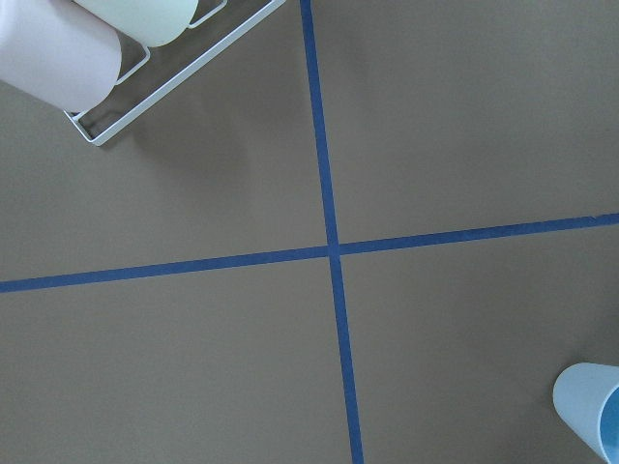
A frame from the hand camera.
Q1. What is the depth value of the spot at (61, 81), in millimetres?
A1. 300 mm

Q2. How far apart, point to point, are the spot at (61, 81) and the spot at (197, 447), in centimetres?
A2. 31.8 cm

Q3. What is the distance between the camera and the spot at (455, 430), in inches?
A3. 15.6 in

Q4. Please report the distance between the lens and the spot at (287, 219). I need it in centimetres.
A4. 40.9 cm

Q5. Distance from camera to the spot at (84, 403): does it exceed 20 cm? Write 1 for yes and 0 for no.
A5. 1

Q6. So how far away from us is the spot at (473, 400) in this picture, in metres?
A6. 0.398 m

